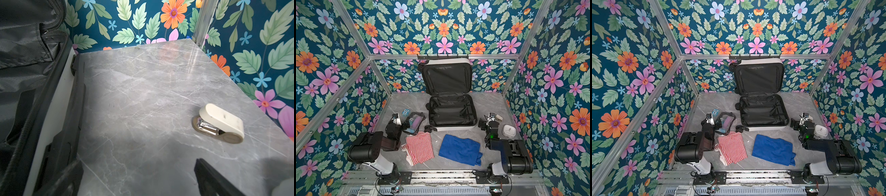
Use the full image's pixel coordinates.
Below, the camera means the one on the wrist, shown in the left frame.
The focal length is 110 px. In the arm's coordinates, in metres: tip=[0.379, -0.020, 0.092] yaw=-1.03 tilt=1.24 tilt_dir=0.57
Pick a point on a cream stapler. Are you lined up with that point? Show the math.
Cream stapler: at (220, 122)
Where the gripper would land if it went straight down: (141, 184)
Offset right in the picture ≈ 0.113 m
Offset up in the picture ≈ 0.058 m
Picture right, in the arm's axes = (cos(yaw), sin(yaw)) = (cos(-1.03), sin(-1.03)) = (0.515, -0.857)
Picture up, in the arm's axes = (-sin(yaw), cos(yaw)) = (0.857, 0.515)
Move = offset right × picture right + offset up × picture up = 0.113 × (0.515, -0.857) + 0.058 × (0.857, 0.515) = (0.108, -0.067) m
New position = tip + move = (0.379, -0.020) + (0.108, -0.067) = (0.487, -0.087) m
Length of the move = √(0.108² + (-0.067)²) = 0.127 m
Lined up (within 0.02 m)? 0.127 ≥ 0.02, so no
